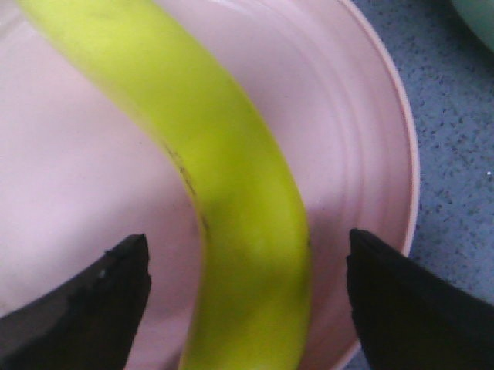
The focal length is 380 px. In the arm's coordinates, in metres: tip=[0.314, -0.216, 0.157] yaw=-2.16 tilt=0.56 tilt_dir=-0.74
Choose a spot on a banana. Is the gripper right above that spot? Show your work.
Banana: pixel (231, 200)
Spot straight below the gripper: (244, 276)
Gap right in the image ≈ -0.005 m
Gap up in the image ≈ 0.023 m
Image right, in the arm's axes = (cos(yaw), sin(yaw)) = (cos(-2.16), sin(-2.16)) = (-0.556, -0.831)
Image up, in the arm's axes = (-sin(yaw), cos(yaw)) = (0.831, -0.556)
Move = gap right * image right + gap up * image up = -0.005 * (-0.556, -0.831) + 0.023 * (0.831, -0.556) = (0.022, -0.009) m
Target = tip + move = (0.314, -0.216) + (0.022, -0.009) = (0.336, -0.225) m
Distance to move = sqrt(0.022^2 + (-0.009)^2) = 0.024 m
Lined up (within 0.02 m)? 0.024 >= 0.02, so no
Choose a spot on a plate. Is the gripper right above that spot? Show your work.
Plate: pixel (76, 154)
Spot straight below the gripper: (244, 276)
Gap right in the image ≈ -0.064 m
Gap up in the image ≈ 0.043 m
Image right, in the arm's axes = (cos(yaw), sin(yaw)) = (cos(-2.16), sin(-2.16)) = (-0.556, -0.831)
Image up, in the arm's axes = (-sin(yaw), cos(yaw)) = (0.831, -0.556)
Move = gap right * image right + gap up * image up = -0.064 * (-0.556, -0.831) + 0.043 * (0.831, -0.556) = (0.071, 0.029) m
Target = tip + move = (0.314, -0.216) + (0.071, 0.029) = (0.385, -0.187) m
Distance to move = sqrt(0.071^2 + 0.029^2) = 0.077 m
Lined up (within 0.02 m)? 0.077 >= 0.02, so no
